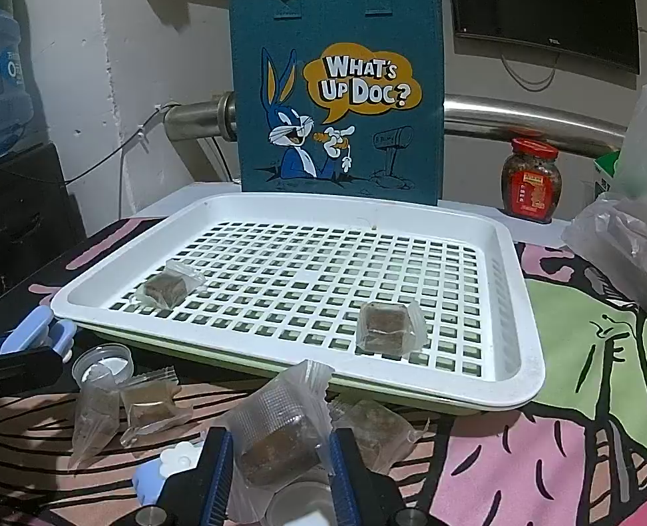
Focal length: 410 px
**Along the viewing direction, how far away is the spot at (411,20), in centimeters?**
Looks like 40.7 cm.

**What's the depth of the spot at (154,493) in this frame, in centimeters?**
Estimated at 13.0 cm.

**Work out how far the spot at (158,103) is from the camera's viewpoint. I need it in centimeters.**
Close to 58.9 cm.

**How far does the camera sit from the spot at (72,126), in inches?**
Close to 20.7 in.

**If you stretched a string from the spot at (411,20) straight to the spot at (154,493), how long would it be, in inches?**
Roughly 19.4 in in a straight line.

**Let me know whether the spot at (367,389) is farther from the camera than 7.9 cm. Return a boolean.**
True

